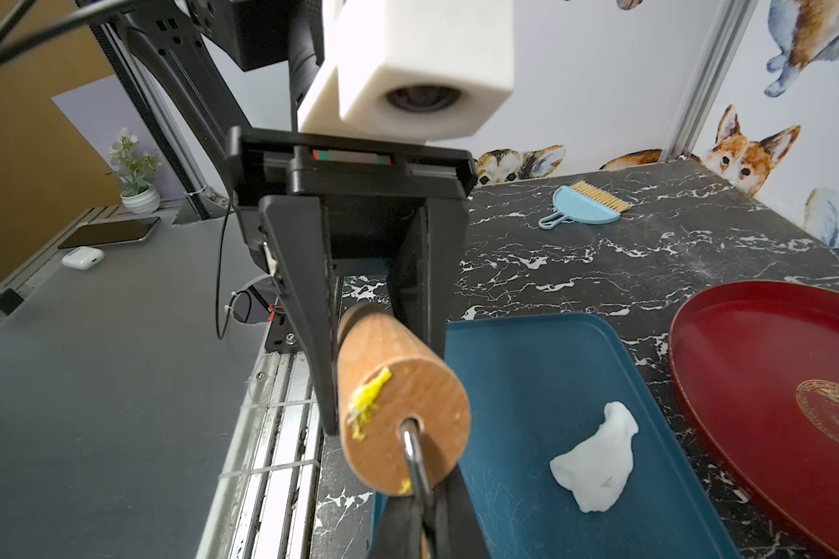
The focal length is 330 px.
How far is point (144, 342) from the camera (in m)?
0.452
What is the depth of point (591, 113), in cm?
68.7
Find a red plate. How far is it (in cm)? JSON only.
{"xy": [796, 363], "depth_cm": 35.8}
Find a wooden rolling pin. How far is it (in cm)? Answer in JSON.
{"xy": [398, 382], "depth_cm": 7.7}
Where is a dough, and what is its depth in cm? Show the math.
Location: (593, 469)
Endpoints: (572, 492), (637, 426)
Size in pixels = √((637 - 572)² + (492 - 426)²) = 93 px
Actual size ≈ 8.5 cm
Depth = focal length × actual size / size in pixels = 330 × 8.5 / 93 = 30.2 cm
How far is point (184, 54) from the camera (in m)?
0.333
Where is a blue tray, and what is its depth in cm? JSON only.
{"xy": [540, 369], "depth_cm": 37.5}
